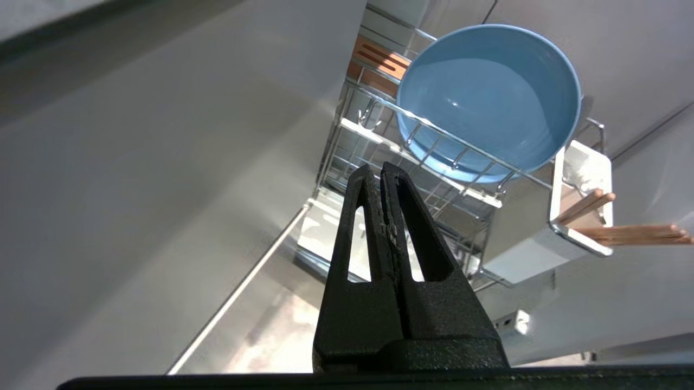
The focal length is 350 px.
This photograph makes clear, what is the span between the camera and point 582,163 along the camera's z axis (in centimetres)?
48.1

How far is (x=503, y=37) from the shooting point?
36.9cm

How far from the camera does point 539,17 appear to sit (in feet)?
1.649

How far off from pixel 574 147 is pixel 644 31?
0.549ft

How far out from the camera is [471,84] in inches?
17.23

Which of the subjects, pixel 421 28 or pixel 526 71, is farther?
pixel 421 28

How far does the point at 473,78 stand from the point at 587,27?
205 mm

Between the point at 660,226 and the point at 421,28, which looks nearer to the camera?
the point at 660,226

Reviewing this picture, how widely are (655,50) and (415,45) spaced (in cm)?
32.0

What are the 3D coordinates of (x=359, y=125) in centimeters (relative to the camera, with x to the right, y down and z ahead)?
(1.7, -10.3, 48.9)

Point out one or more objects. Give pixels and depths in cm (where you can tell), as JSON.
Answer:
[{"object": "rack", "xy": [434, 179]}, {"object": "plate", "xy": [488, 97], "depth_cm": 44.1}]

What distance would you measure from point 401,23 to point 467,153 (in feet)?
0.781

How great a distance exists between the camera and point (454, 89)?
0.445 m

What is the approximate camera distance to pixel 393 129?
1.627 ft

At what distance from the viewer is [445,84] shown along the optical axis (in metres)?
0.442

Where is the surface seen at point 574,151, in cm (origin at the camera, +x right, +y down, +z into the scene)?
(31.6, -6.7, 48.5)

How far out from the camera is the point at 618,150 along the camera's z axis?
559mm
